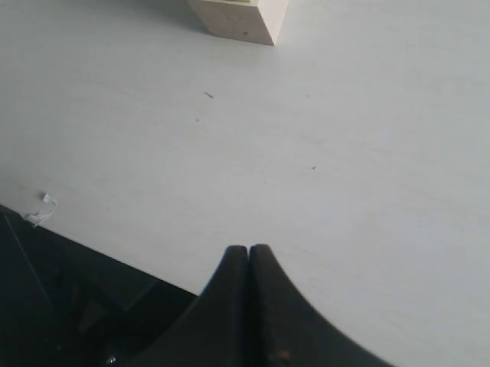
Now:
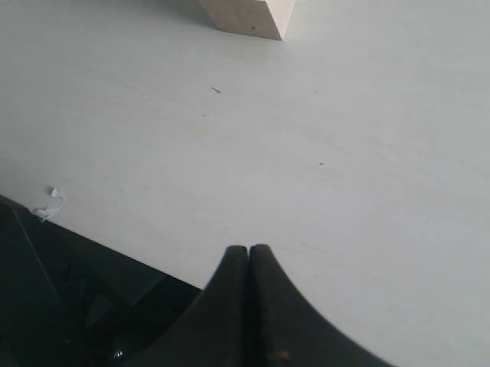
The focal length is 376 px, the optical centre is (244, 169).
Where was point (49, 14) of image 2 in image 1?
[40, 18]
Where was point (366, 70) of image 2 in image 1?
[357, 75]
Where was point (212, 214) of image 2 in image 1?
[205, 219]
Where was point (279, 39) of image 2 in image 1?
[271, 44]
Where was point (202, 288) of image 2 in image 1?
[199, 291]
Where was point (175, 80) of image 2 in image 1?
[168, 85]
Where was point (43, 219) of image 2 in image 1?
[35, 225]
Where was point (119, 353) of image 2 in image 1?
[112, 359]
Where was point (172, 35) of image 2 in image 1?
[165, 40]
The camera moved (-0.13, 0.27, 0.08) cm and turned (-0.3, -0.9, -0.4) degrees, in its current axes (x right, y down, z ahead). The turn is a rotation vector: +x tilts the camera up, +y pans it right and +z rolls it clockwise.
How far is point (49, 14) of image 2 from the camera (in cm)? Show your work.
Same point in image 1: (40, 18)
Lens distortion: small
Without the rotation = (40, 18) rotated by (0.3, 0.9, 0.4) degrees = (48, 16)
Parallax in y = 16 - 14 = 2 px, too small to triangulate
Estimated depth ≈ 54.2 cm
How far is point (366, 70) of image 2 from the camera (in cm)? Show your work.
Same point in image 1: (357, 75)
Lens distortion: small
Without the rotation = (357, 75) rotated by (0.3, 0.9, 0.4) degrees = (364, 73)
Parallax in y = 73 - 70 = 3 px, too small to triangulate
Estimated depth ≈ 38.9 cm
